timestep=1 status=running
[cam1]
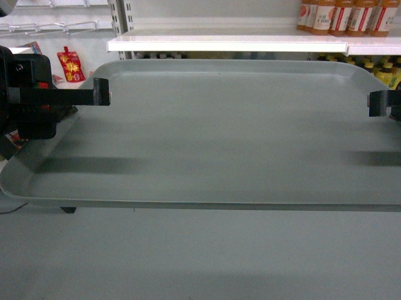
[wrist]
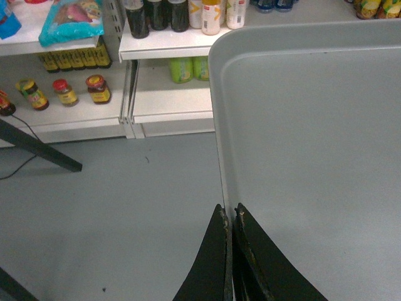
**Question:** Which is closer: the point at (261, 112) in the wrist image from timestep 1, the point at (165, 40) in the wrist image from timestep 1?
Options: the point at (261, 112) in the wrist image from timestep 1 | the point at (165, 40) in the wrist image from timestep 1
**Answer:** the point at (261, 112) in the wrist image from timestep 1

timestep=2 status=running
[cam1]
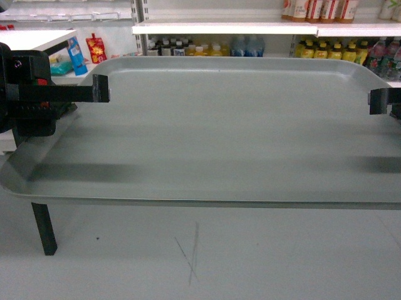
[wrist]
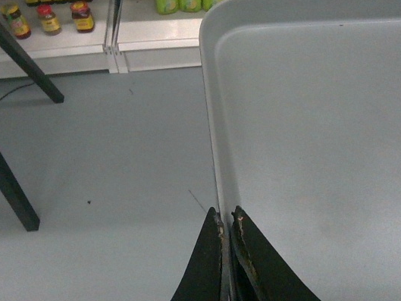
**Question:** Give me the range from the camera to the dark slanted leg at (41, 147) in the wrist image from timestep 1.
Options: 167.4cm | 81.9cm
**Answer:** 81.9cm

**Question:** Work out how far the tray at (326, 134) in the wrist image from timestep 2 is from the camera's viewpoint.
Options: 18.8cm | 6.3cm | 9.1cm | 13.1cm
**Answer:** 13.1cm

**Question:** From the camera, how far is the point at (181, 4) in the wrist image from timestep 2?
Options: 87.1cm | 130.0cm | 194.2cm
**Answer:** 130.0cm

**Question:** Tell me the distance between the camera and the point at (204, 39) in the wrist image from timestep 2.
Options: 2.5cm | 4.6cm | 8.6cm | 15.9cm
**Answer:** 15.9cm

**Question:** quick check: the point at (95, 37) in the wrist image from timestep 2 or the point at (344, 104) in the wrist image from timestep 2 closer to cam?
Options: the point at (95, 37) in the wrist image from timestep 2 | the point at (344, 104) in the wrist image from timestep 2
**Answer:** the point at (344, 104) in the wrist image from timestep 2

